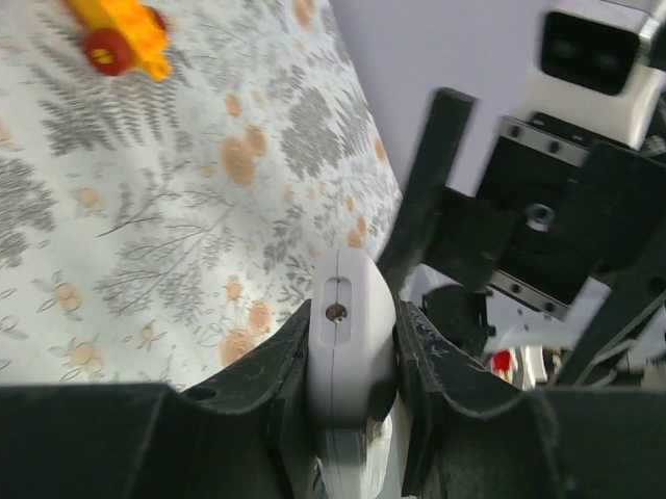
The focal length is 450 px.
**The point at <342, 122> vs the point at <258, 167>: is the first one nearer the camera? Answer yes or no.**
No.

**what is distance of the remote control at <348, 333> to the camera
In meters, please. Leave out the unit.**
0.101

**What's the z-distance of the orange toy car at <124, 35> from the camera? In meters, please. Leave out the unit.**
0.298

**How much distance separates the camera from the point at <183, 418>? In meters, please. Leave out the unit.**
0.041

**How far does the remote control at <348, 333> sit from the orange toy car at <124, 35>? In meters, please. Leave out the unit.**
0.286

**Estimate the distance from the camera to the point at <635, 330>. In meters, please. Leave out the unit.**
0.188

